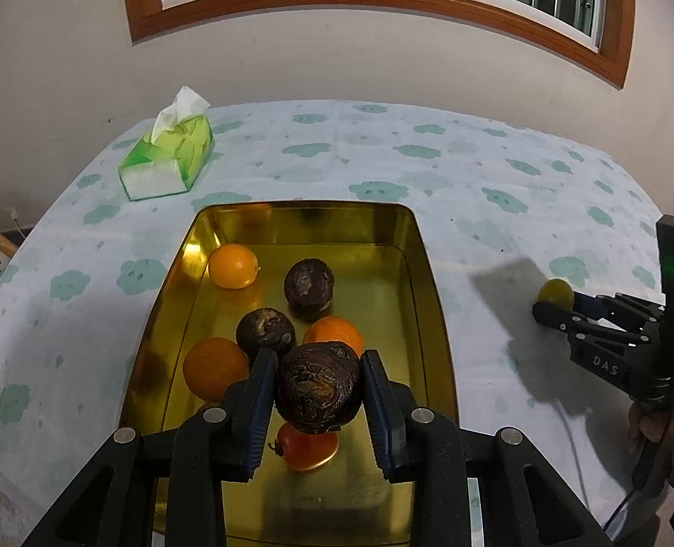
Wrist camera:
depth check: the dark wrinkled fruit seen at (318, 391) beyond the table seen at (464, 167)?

no

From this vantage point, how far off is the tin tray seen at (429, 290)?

19.0 centimetres

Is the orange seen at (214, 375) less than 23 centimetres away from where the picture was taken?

yes

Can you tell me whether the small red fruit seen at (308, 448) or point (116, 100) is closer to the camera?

the small red fruit seen at (308, 448)

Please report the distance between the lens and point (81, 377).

17.4 centimetres

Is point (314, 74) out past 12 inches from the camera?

yes

